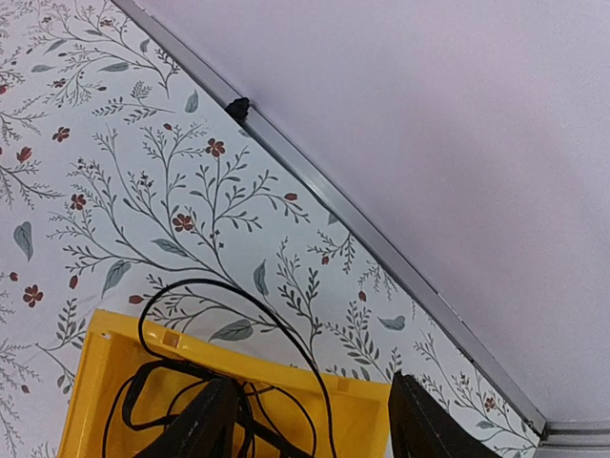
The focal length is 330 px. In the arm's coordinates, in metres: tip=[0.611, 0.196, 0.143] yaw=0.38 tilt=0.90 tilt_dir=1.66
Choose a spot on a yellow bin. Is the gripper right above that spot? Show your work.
Yellow bin: at (112, 353)
Where the gripper would land: (269, 382)
Offset right in the picture ≈ -0.083 m
Offset up in the picture ≈ 0.007 m
Picture right, in the arm's axes = (cos(yaw), sin(yaw)) = (cos(0.38), sin(0.38)) = (0.929, 0.371)
Picture up, in the arm's axes = (-sin(yaw), cos(yaw)) = (-0.371, 0.929)
Move = offset right × picture right + offset up × picture up = -0.083 × (0.929, 0.371) + 0.007 × (-0.371, 0.929) = (-0.080, -0.024) m
New position = tip + move = (0.611, 0.196) + (-0.080, -0.024) = (0.531, 0.172) m
Length of the move = √((-0.080)² + (-0.024)²) = 0.084 m
Lined up (within 0.02 m)? 0.084 ≥ 0.02, so no
